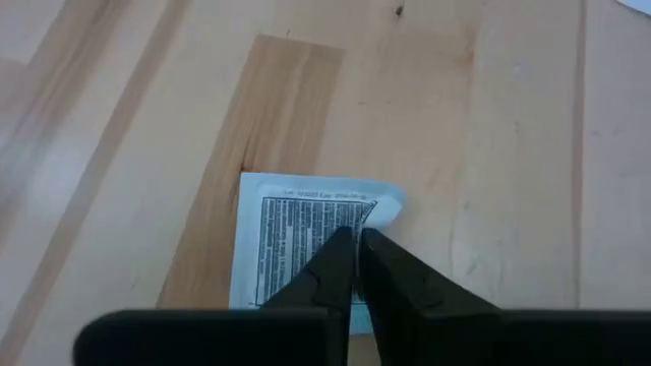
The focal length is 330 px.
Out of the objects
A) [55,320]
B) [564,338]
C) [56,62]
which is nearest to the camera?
[564,338]

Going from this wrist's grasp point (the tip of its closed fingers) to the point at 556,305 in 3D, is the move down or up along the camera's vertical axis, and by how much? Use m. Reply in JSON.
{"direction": "down", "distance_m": 0.018}

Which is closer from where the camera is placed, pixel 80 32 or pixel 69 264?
pixel 69 264

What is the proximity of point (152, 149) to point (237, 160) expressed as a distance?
0.097 ft

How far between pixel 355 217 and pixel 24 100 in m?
0.124

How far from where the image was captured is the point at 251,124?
0.374ft

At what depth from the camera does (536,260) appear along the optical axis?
4.01 inches

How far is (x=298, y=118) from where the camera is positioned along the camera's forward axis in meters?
0.115

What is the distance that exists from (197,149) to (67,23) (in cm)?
7.6

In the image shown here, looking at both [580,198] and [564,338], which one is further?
[580,198]

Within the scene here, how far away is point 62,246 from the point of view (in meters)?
0.103

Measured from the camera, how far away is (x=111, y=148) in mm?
112

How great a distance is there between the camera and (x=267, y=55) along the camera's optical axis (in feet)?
0.400

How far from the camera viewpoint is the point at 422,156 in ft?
0.365

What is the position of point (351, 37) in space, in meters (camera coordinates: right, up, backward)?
(0.008, 0.055, -0.124)

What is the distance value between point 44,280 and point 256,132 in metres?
0.079

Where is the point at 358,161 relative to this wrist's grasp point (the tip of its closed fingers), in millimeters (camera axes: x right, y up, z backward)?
(-1, 26, -1)

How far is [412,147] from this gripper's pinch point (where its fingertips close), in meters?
0.035

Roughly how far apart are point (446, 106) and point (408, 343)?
8.2 cm

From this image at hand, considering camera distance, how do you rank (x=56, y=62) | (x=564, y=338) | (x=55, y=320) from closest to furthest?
1. (x=564, y=338)
2. (x=55, y=320)
3. (x=56, y=62)

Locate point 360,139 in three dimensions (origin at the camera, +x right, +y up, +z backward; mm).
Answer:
(11, 15, -113)

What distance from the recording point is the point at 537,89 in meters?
0.118

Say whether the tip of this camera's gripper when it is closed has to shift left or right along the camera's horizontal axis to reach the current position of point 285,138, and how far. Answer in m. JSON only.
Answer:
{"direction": "left", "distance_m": 0.025}

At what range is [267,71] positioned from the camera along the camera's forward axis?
4.72 inches

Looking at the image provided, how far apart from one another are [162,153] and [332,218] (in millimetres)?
61

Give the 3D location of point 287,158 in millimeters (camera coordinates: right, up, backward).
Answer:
(-14, 8, -111)
